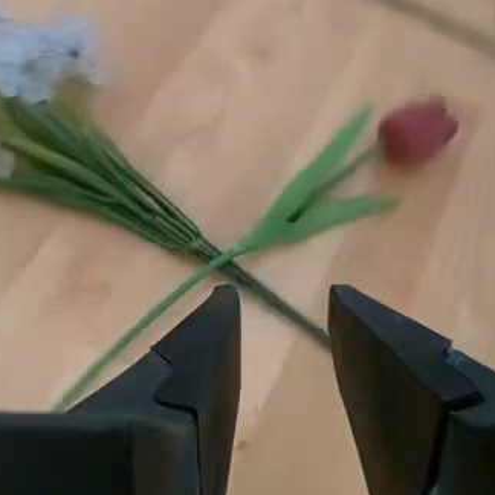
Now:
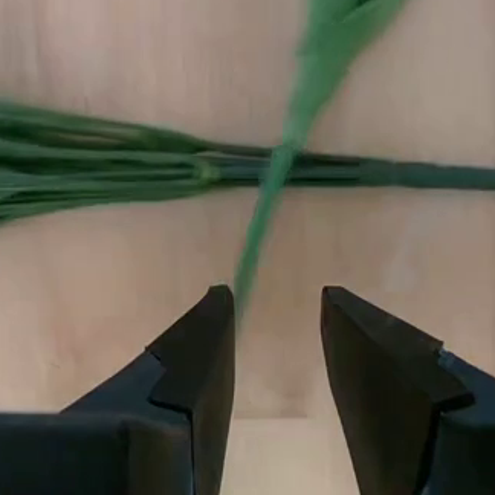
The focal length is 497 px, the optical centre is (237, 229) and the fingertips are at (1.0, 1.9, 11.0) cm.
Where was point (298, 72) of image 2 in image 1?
[252, 228]
